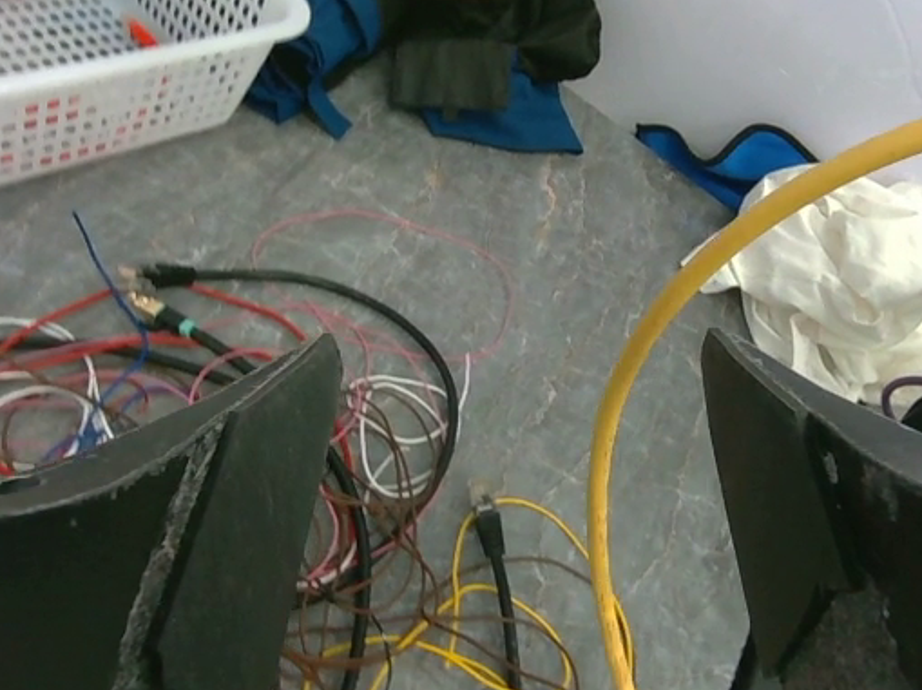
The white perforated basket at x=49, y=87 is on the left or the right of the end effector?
left
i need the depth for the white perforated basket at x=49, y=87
about 0.34 metres
